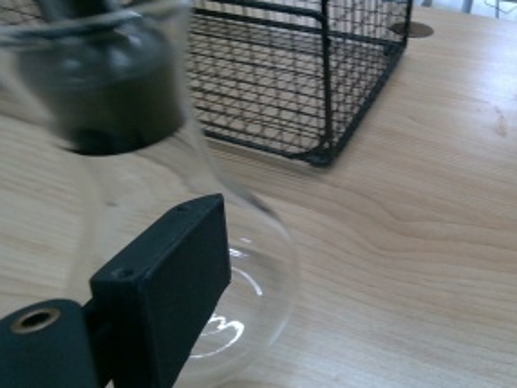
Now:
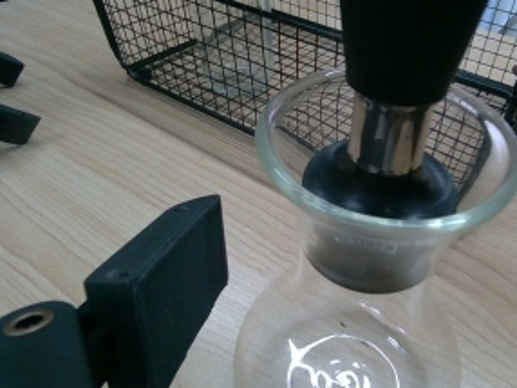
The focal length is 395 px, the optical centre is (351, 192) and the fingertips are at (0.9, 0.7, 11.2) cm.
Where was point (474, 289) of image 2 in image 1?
[340, 213]
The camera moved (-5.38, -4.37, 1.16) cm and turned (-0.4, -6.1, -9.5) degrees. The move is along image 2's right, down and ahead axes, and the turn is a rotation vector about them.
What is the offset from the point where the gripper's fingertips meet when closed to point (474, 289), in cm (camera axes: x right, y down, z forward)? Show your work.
In image 1: (340, 213)
Lens distortion: small
Without the rotation = (340, 213) rotated by (0.4, 6.1, 9.5) degrees = (379, 212)
Parallax in x = 379 - 474 = -95 px
Pixels from centre = 379 - 351 = 28 px
Depth = (focal length × move right - pixels from centre × move ahead) / parallax = (395 × (-5.38) - 28 × 1.16) / (-95) = (-2125.1 - 32.48) / (-95) = -2157.58 / (-95) = 22.7 cm
Right of the camera = (x - centre x) × depth / focal length = (474 - 351) × 22.7 / 395 = 7.1 cm
Down from the camera = (y - centre y) × depth / focal length = (289 - 192) × 22.7 / 395 = 5.6 cm
From the fingertips = (right, down, depth) - fingertips = (7.1, 5.6, 22.7) - (0.9, 0.7, 11.2) = (6.2, 4.9, 11.5) cm
Is that point where the fingertips would close? no
